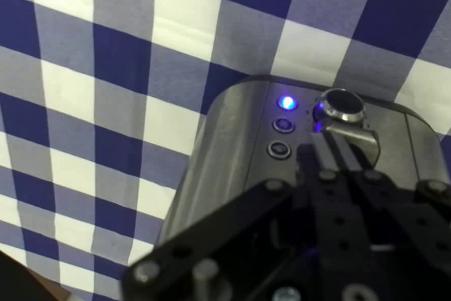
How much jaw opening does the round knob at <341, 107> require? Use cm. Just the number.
2.3

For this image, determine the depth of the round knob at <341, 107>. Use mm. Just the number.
191

